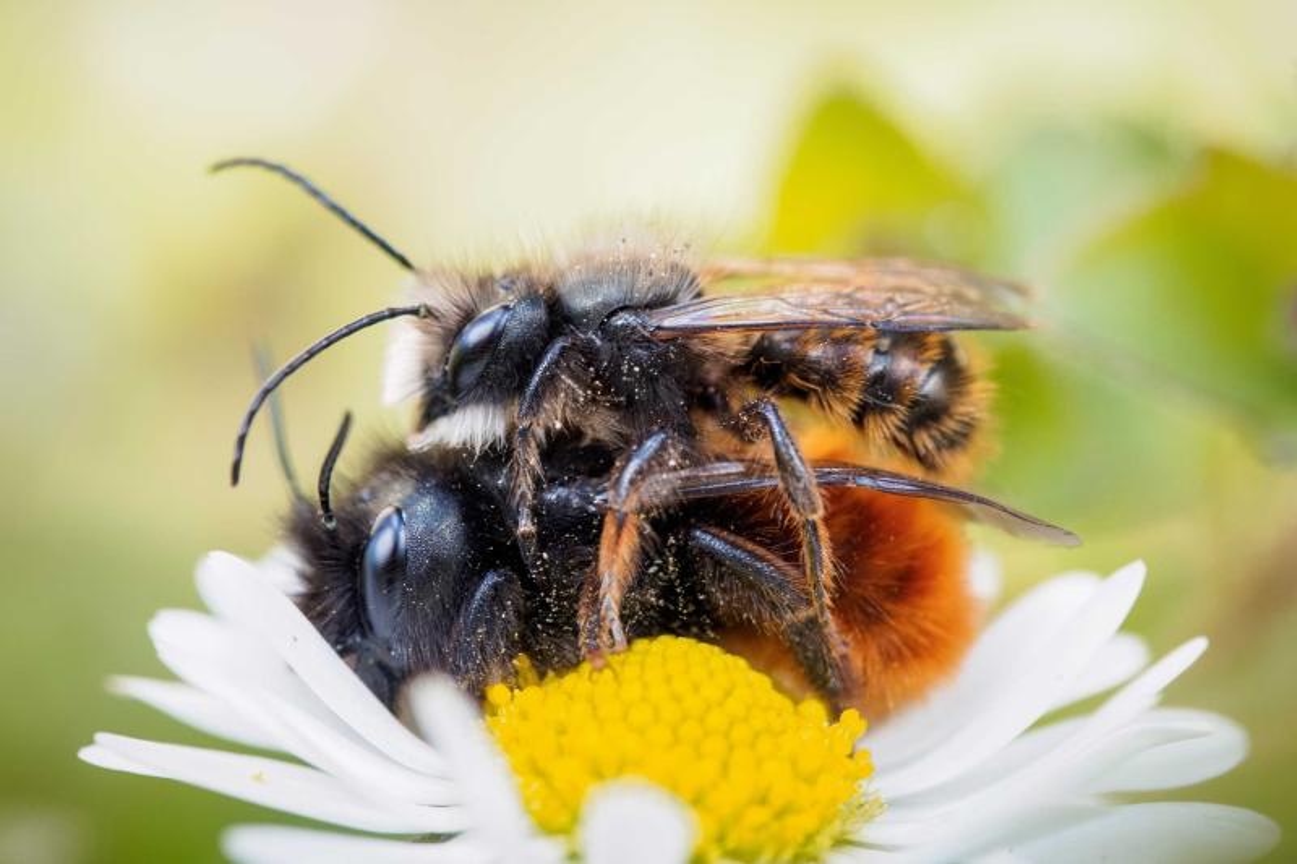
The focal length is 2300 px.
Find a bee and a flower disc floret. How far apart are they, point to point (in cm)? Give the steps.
Bee: pixel (684, 386), depth ≈ 4.2 cm
Flower disc floret: pixel (688, 749), depth ≈ 3.8 cm
Difference across the image ≈ 0.6 cm
Depth difference = 4.2 − 3.8 = 0.4 cm
Distance = √(difference across the image² + depth difference²) = √(0.6² + 0.4²) = 0.7 cm
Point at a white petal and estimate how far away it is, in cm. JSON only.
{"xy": [273, 785], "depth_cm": 3.8}
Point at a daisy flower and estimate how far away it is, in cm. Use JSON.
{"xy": [689, 748], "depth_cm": 3.8}
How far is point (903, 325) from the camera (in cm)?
4.2
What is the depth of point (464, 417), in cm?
4.1
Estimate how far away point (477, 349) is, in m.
0.041
